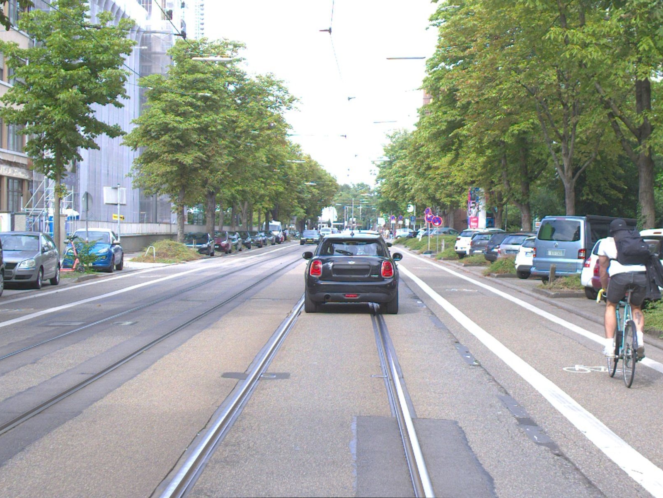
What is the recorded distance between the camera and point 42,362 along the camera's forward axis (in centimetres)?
1584

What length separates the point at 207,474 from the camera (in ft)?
28.8

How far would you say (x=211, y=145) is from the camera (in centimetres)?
7295

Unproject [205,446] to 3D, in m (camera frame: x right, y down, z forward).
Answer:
(-0.89, 1.37, 9.94)

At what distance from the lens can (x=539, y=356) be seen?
1780 cm

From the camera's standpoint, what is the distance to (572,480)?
8973mm

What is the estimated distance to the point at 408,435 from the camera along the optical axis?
416 inches

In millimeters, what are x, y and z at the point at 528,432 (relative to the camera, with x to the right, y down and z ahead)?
(1553, 1427, 11181)

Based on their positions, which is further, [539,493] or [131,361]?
[131,361]

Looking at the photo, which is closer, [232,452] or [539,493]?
[539,493]

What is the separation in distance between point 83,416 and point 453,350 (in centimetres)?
753

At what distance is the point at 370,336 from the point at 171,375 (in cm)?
575

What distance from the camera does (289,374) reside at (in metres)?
14.9

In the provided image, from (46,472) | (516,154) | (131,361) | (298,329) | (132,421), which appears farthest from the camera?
(516,154)

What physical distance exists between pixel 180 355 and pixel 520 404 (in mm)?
5279

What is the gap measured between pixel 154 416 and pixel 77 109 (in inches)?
1215

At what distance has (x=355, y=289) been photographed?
24.6 meters

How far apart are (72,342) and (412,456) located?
9.58 meters

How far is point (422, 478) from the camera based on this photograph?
8826 mm

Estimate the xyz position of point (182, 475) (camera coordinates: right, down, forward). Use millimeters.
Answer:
(-929, 1394, 8813)

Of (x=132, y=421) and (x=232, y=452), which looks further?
(x=132, y=421)

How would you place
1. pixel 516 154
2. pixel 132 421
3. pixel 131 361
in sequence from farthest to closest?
1. pixel 516 154
2. pixel 131 361
3. pixel 132 421

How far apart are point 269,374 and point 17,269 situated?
21452 millimetres
